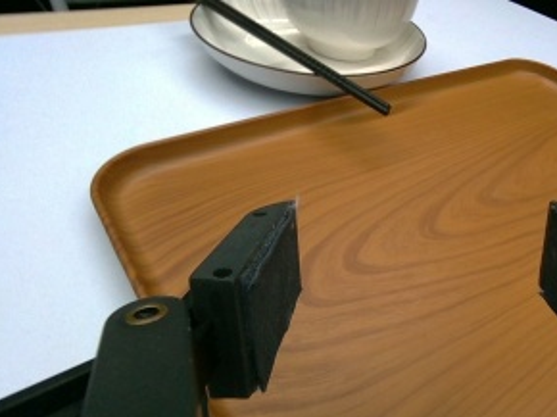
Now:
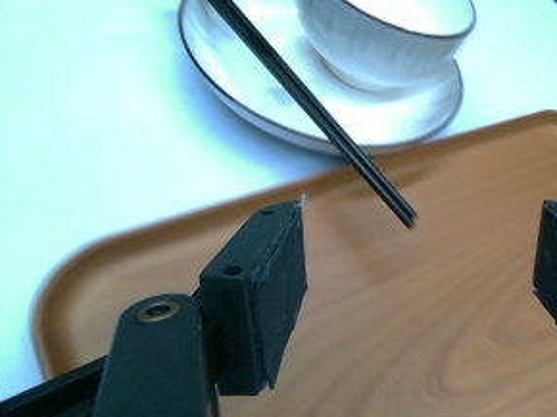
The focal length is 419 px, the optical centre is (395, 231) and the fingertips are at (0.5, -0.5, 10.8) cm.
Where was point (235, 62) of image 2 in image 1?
[231, 39]
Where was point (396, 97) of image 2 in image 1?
[372, 61]
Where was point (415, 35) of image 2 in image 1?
out of view
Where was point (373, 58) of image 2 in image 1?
[341, 21]
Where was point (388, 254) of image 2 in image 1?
[377, 155]
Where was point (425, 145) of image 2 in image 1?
[400, 83]
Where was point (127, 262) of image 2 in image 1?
[157, 166]
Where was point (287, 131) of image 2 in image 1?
[277, 72]
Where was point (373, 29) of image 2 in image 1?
out of view
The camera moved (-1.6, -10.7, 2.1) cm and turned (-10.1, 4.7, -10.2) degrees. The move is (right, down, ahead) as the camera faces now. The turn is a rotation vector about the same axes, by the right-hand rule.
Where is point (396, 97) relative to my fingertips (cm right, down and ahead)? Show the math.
In image 1: (372, 61)
Lens distortion: small
Without the rotation = (372, 61) rotated by (10.1, -4.7, 10.2) degrees = (374, -38)
Parallax in y = -38 − 97 = -135 px
Pixels from centre = -38 − 231 = -269 px
Depth = (focal length × move down − pixels from centre × move ahead) ÷ parallax = (419 × (-10.7) − (-269) × 2.1) ÷ (-135) = (-4483.3 − (-564.9)) ÷ (-135) = -3918.4 ÷ (-135) = 29.0 cm
Right of the camera = (x − centre x) × depth ÷ focal length = (396 − 395) × 29.0 ÷ 419 = 0.1 cm
Down from the camera = (y − centre y) × depth ÷ focal length = (97 − 231) × 29.0 ÷ 419 = -9.3 cm
From the fingertips = (right, down, depth) − fingertips = (0.1, -9.3, 29.0) − (0.5, -0.5, 10.8) = (-0.4, -8.8, 18.2) cm
Between the fingers? no
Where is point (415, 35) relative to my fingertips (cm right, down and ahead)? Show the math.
In image 1: out of view, so can't triangulate
Estimated depth ≈ 22.5 cm
Right of the camera = (x − centre x) × depth ÷ focal length = (415 − 395) × 22.5 ÷ 419 = 1.1 cm
Down from the camera = (y − centre y) × depth ÷ focal length = (35 − 231) × 22.5 ÷ 419 = -10.5 cm
From the fingertips = (right, down, depth) − fingertips = (1.1, -10.5, 22.5) − (0.5, -0.5, 10.8) = (0.6, -10.0, 11.7) cm
Between the fingers? no
